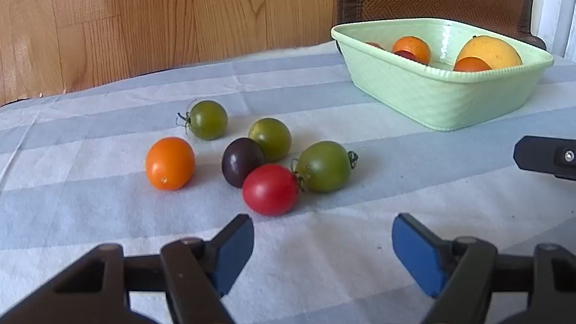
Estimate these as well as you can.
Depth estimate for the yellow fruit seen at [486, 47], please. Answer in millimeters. 291
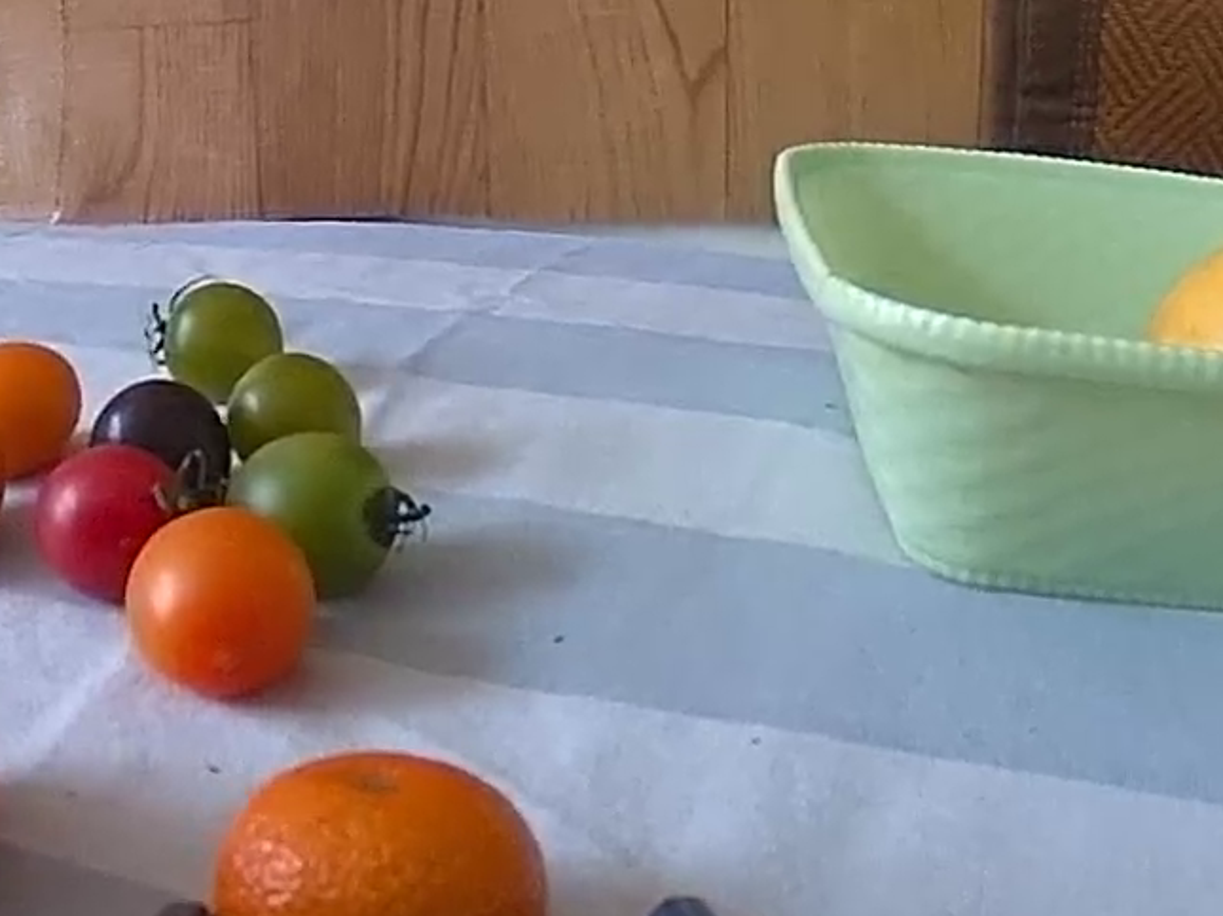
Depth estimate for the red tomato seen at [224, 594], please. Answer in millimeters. 212
